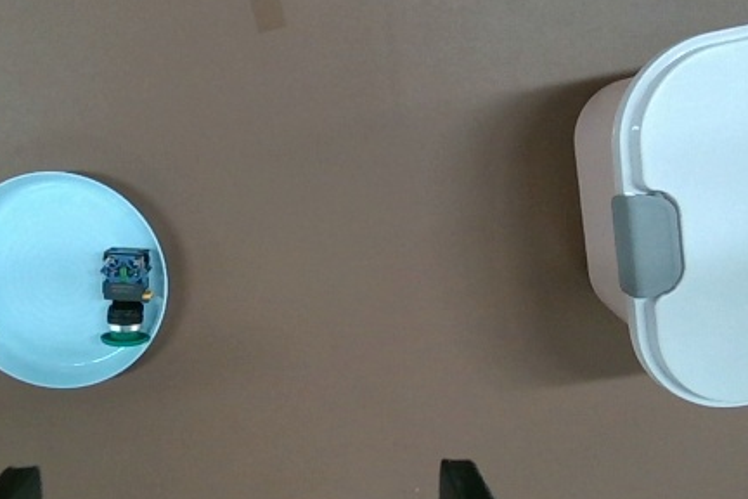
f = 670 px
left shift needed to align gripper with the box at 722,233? No
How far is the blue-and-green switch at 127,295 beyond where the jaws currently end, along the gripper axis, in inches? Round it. About 15in
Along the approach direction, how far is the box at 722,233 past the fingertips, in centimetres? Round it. About 23cm
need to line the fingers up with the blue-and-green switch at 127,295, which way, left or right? Left
